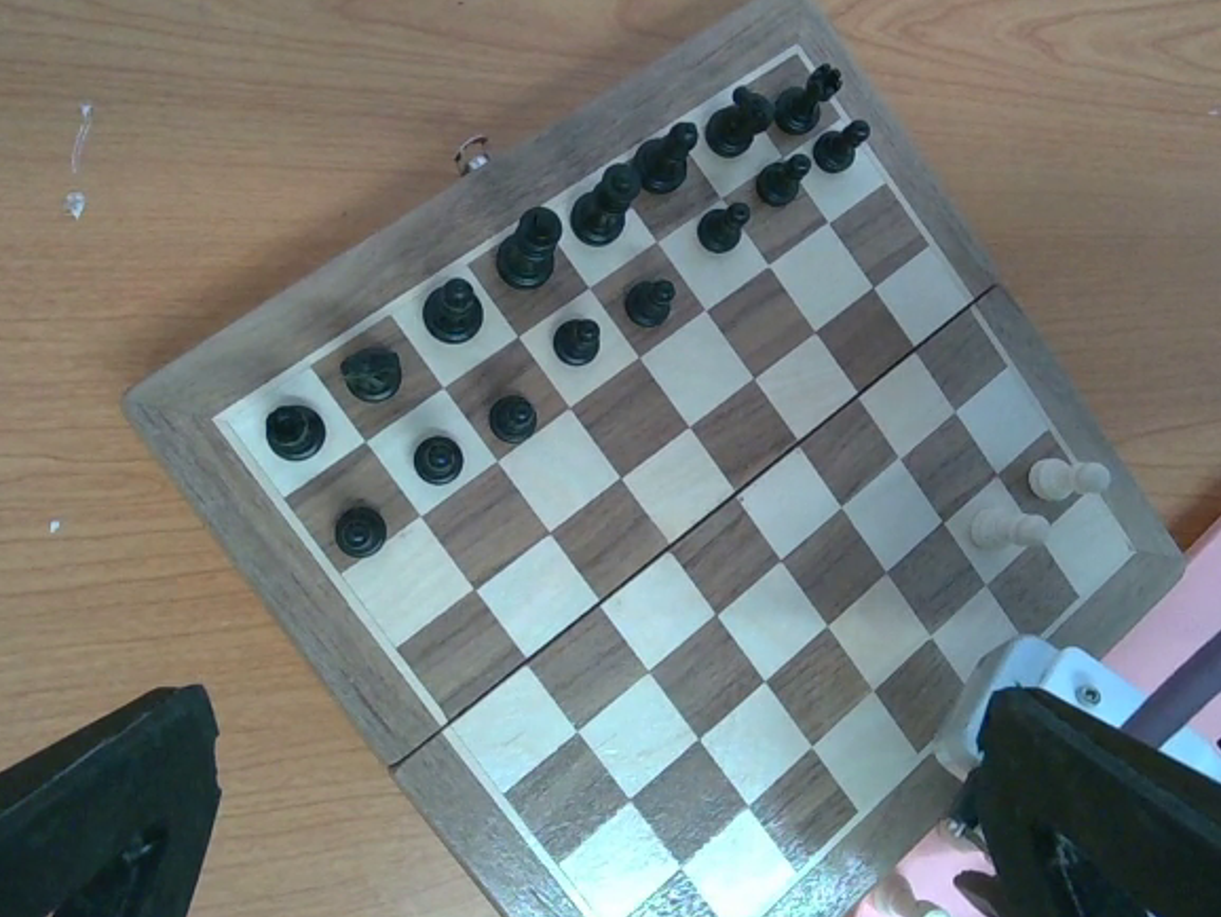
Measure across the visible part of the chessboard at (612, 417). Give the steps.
Physical size ≈ 28.3 cm
Edges: (456, 185), (903, 850)
Size in pixels = √((903 − 456)² + (850 − 185)²) = 801 px
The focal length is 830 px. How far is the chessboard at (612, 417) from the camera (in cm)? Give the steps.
Distance from the camera = focal length × physical size ÷ size in pixels = 830 × 28.3 ÷ 801 = 29.3 cm
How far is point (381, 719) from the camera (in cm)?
25.9
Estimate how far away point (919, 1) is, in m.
0.358
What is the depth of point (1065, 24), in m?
0.374
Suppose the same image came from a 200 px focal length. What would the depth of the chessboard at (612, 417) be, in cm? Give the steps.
Distance from the camera = focal length × physical size ÷ size in pixels = 200 × 28.3 ÷ 801 = 7.1 cm
